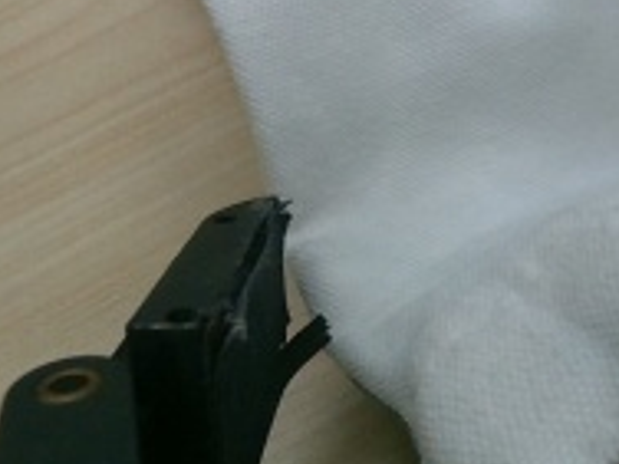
the spot at pixel <350, 143> depth from viewpoint (cm) = 14.6
Distance (the spot at pixel <57, 93>, the spot at pixel <70, 172>) (cm) = 2.3
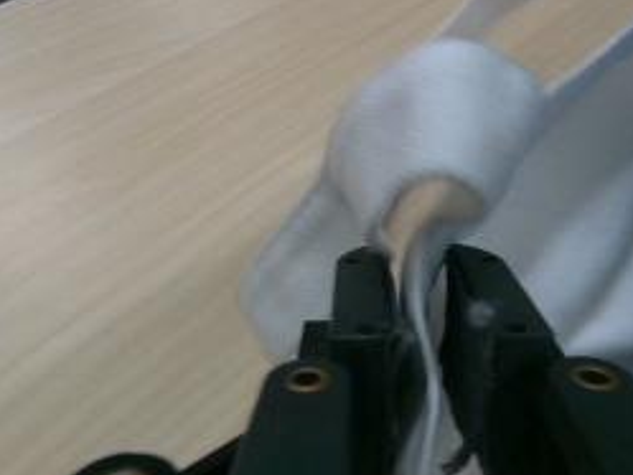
the spot at pixel <87, 54> depth from viewpoint (cm) = 32.3
Distance (the spot at pixel <31, 39>, the spot at pixel <270, 11>) (cm) = 13.8
